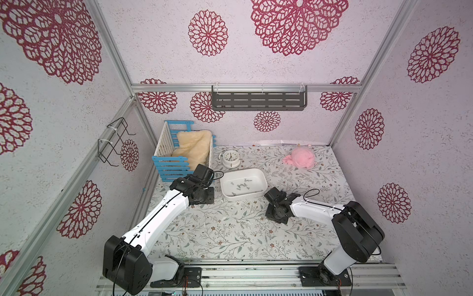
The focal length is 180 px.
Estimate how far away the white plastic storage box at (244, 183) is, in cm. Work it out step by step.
Endpoints: (220, 187), (267, 179)
True size ≈ 26.6 cm
Size in pixels = √((267 − 220)² + (187 − 179)²) = 48 px
Distance from the camera = focal length × true size ÷ size in pixels = 180 × 26.6 ÷ 48 = 99.8 cm
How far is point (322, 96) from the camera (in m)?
1.020
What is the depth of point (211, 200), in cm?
72.4
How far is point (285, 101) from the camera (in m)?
0.953
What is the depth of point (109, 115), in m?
0.810
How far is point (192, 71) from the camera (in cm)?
90.6
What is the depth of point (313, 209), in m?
0.564
